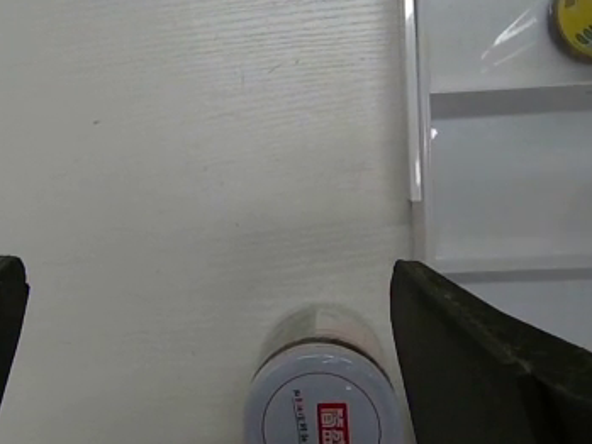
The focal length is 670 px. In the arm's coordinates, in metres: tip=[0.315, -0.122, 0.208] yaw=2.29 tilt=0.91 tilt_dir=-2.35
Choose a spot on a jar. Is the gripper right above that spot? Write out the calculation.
Jar: at (321, 405)
Spot straight below the gripper: (259, 241)
Gap right in the image ≈ 0.029 m
Gap up in the image ≈ -0.058 m
Image right, in the arm's axes = (cos(yaw), sin(yaw)) = (cos(2.29), sin(2.29)) = (-0.659, 0.752)
Image up, in the arm's axes = (-sin(yaw), cos(yaw)) = (-0.752, -0.659)
Move = gap right * image right + gap up * image up = 0.029 * (-0.659, 0.752) + (-0.058) * (-0.752, -0.659) = (0.025, 0.060) m
Goal = tip + move = (0.315, -0.122) + (0.025, 0.060) = (0.340, -0.062) m
Length of the move = sqrt(0.025^2 + 0.060^2) = 0.065 m
Lined up (within 0.02 m)? 0.065 >= 0.02, so no
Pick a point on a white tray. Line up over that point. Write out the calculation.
White tray: at (552, 160)
Spot straight below the gripper: (259, 241)
Gap right in the image ≈ 0.142 m
Gap up in the image ≈ 0.039 m
Image right, in the arm's axes = (cos(yaw), sin(yaw)) = (cos(2.29), sin(2.29)) = (-0.659, 0.752)
Image up, in the arm's axes = (-sin(yaw), cos(yaw)) = (-0.752, -0.659)
Move = gap right * image right + gap up * image up = 0.142 * (-0.659, 0.752) + 0.039 * (-0.752, -0.659) = (-0.123, 0.081) m
Goal = tip + move = (0.315, -0.122) + (-0.123, 0.081) = (0.192, -0.041) m
Length of the move = sqrt((-0.123)^2 + 0.081^2) = 0.147 m
Lined up before moving (within 0.02 m)? 0.147 >= 0.02, so no
